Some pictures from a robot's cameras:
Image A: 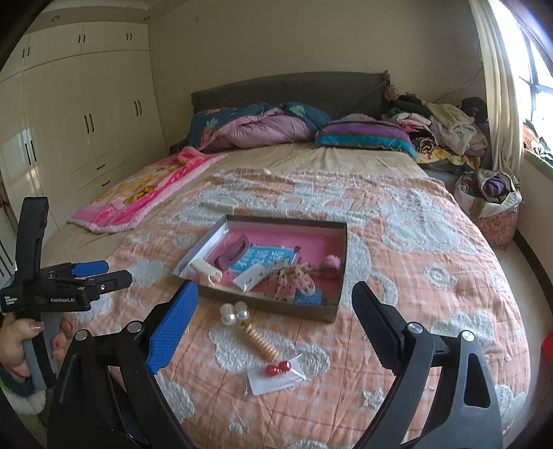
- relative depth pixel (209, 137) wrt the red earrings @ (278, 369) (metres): 1.1
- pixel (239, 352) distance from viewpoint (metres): 0.3
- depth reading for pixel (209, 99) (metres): 2.0
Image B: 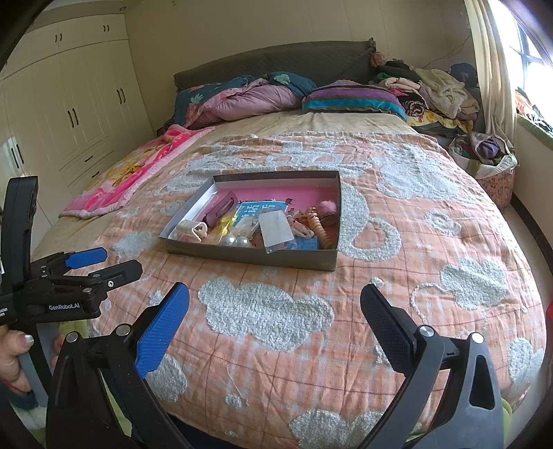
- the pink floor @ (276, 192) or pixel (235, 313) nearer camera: pixel (235, 313)
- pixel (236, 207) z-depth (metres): 0.4
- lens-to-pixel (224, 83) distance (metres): 1.2
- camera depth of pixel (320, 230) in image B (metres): 0.3
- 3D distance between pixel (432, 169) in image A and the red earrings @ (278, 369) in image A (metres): 1.7
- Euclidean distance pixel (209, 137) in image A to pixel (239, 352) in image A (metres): 1.4
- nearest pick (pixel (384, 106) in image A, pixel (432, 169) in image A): pixel (432, 169) in image A
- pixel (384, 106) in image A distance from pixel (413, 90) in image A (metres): 0.5
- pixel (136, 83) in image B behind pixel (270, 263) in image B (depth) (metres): 1.6
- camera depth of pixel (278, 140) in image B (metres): 0.7
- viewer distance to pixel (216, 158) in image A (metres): 1.2
